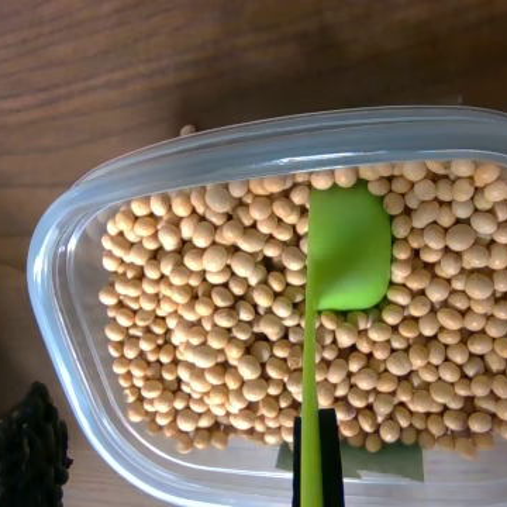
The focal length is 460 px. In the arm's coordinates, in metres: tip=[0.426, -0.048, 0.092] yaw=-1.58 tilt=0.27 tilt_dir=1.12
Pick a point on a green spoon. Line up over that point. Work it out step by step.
Green spoon: pixel (348, 279)
Going straight down, the gripper lands at: (313, 315)
Gap right in the image: about 0.011 m
Gap up in the image: about 0.013 m
Image right, in the arm's axes = (cos(yaw), sin(yaw)) = (cos(-1.58), sin(-1.58)) = (-0.009, -1.000)
Image up, in the arm's axes = (-sin(yaw), cos(yaw)) = (1.000, -0.009)
Move = gap right * image right + gap up * image up = 0.011 * (-0.009, -1.000) + 0.013 * (1.000, -0.009) = (0.013, -0.011) m
Goal = tip + move = (0.426, -0.048) + (0.013, -0.011) = (0.439, -0.059) m
Distance to move = sqrt(0.013^2 + (-0.011)^2) = 0.017 m
Lined up already (within 0.02 m)? 0.017 < 0.02, so yes
